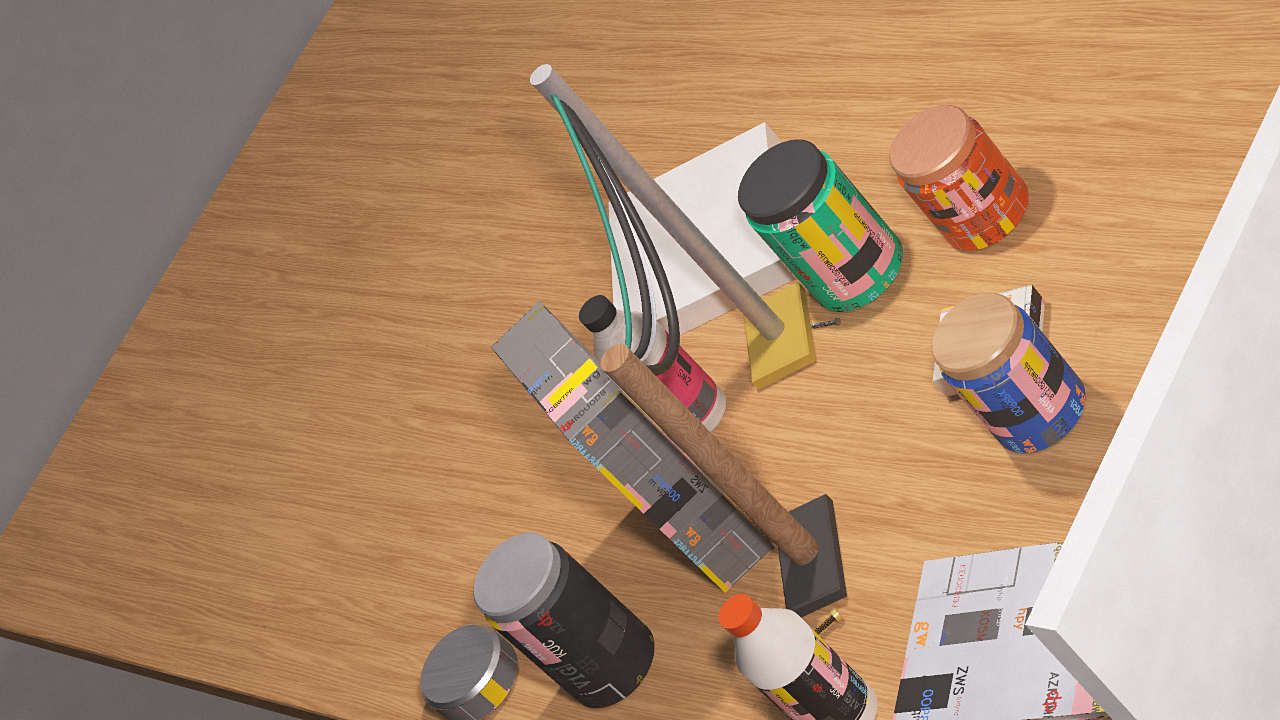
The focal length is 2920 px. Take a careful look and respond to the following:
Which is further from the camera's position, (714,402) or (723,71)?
(723,71)

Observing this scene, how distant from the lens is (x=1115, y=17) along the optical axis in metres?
2.57

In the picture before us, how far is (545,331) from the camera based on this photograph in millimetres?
2380

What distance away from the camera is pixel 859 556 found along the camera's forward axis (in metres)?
2.36

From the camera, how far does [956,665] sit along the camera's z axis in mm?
2223

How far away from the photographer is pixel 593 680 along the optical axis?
239.0 cm

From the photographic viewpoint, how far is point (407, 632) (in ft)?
8.62

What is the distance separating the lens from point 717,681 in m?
2.37

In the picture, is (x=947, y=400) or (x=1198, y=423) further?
(x=947, y=400)

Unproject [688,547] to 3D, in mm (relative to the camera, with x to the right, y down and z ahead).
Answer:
(40, 153, 2384)

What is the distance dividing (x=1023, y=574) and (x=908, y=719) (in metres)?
0.14

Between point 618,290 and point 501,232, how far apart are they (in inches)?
9.81

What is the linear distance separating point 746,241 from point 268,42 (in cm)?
241.9

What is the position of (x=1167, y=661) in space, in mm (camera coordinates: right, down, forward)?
(292, 167, 1617)

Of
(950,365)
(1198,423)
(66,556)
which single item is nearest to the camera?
(1198,423)

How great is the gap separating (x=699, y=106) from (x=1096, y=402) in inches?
26.32

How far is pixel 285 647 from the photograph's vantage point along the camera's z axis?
2713 mm

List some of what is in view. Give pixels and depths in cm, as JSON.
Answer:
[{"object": "box", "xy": [630, 447], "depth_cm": 231.1}, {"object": "jar", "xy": [958, 177], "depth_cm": 242.6}]
